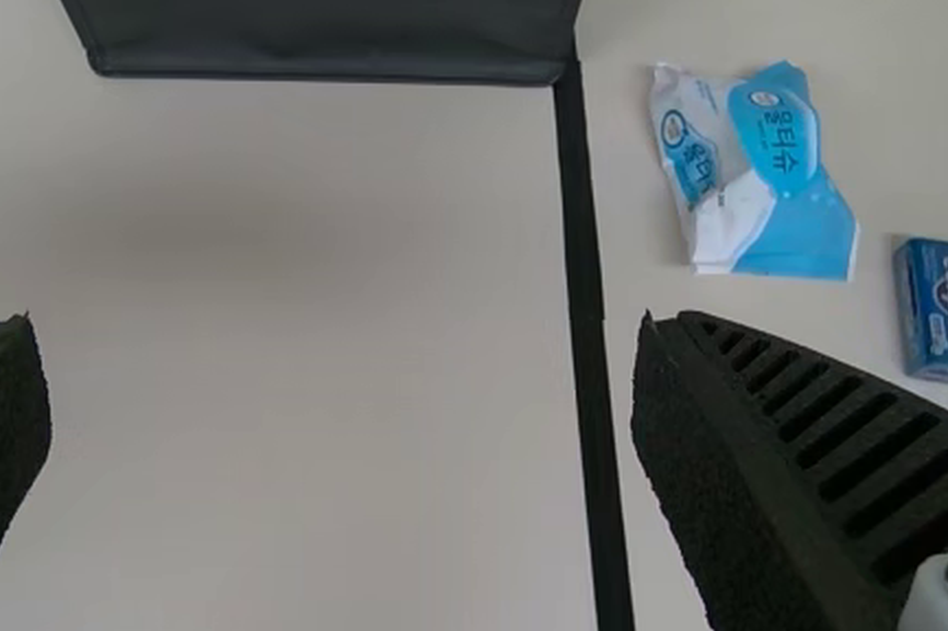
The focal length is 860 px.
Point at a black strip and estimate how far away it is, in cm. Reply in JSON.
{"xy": [579, 196], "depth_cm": 50.3}
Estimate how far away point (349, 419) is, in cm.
44.3
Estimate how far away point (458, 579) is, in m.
0.411
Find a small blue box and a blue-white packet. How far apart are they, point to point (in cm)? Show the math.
Small blue box: pixel (942, 296), depth ≈ 45.9 cm
Blue-white packet: pixel (762, 209), depth ≈ 44.5 cm
Difference across the image ≈ 11.3 cm
Depth difference = 45.9 - 44.5 = 1.4 cm
Total distance = sqrt(difference across the image^2 + depth difference^2) = sqrt(11.3^2 + 1.4^2) = 11.4 cm
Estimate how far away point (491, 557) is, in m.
0.415
